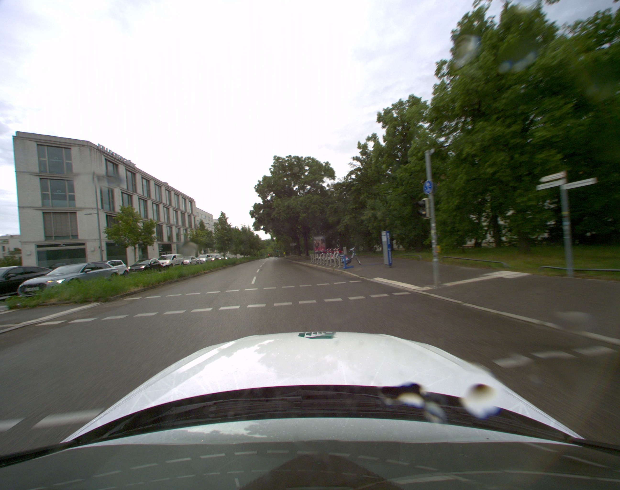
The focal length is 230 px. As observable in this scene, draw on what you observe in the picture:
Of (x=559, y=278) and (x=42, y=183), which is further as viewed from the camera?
(x=42, y=183)

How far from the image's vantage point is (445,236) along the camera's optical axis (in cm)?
1488

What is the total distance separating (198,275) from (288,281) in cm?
935

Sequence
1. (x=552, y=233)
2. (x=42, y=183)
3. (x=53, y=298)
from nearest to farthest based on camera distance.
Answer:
(x=53, y=298) → (x=552, y=233) → (x=42, y=183)

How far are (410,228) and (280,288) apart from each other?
12.6m

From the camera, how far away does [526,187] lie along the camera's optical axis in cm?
924

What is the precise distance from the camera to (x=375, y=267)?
12.5 m

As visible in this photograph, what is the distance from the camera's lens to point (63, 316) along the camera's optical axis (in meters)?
6.02

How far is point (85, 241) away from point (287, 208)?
26.1 metres

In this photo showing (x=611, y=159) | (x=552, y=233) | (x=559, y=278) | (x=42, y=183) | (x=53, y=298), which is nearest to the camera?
(x=559, y=278)

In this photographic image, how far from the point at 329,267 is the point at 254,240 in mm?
44766

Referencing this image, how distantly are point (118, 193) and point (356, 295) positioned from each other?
4192cm

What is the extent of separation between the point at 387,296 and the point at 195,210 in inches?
2755

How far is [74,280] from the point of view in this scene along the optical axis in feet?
31.9

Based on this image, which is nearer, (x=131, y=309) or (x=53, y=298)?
(x=131, y=309)

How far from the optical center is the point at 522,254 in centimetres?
1117

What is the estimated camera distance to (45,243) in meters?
27.2

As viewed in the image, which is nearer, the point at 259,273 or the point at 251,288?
the point at 251,288

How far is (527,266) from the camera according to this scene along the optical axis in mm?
8318

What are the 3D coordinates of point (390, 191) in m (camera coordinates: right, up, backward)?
(6.27, 4.29, -19.18)

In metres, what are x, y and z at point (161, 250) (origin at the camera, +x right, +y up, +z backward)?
(-29.80, -1.24, -45.08)

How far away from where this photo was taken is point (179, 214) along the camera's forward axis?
2169 inches

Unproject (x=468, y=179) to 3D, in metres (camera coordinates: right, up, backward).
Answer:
(7.23, 2.97, -10.90)
